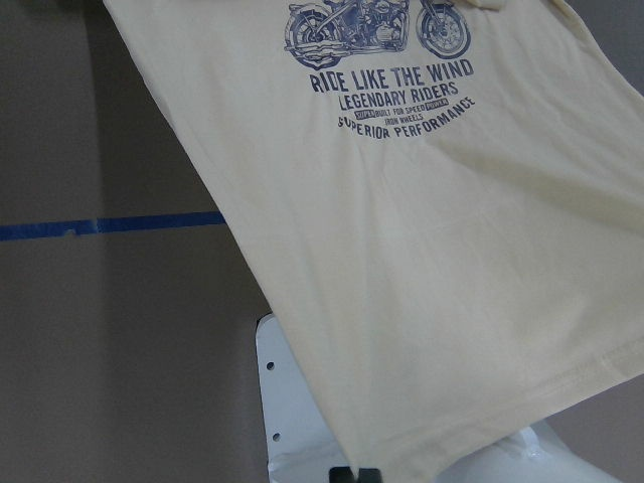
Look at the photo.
Can the camera see the white pedestal right now? yes
Find the distance between the spot at [559, 69] and the camera. around 41.8 centimetres
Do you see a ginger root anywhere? no
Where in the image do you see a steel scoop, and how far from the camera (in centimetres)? No steel scoop in view, so I can't say.
